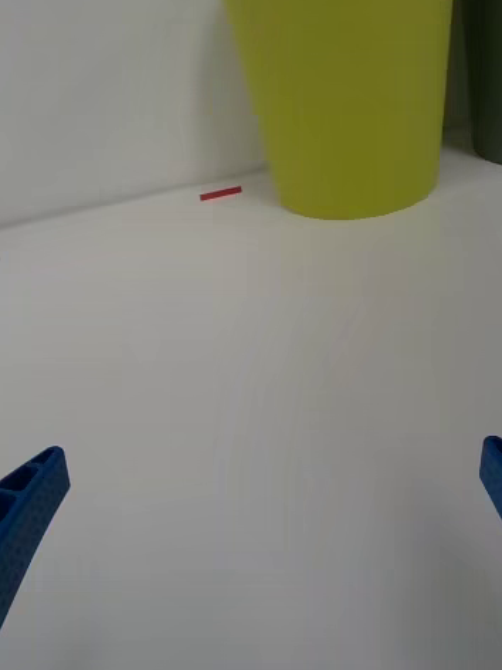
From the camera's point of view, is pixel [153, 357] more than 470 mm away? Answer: no
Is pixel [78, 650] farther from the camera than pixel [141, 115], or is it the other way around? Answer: pixel [141, 115]
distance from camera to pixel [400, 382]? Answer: 301 mm
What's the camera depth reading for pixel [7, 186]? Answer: 610 mm
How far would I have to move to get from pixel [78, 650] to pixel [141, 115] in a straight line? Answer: 500 mm
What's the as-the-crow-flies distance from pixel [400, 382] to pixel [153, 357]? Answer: 162 mm
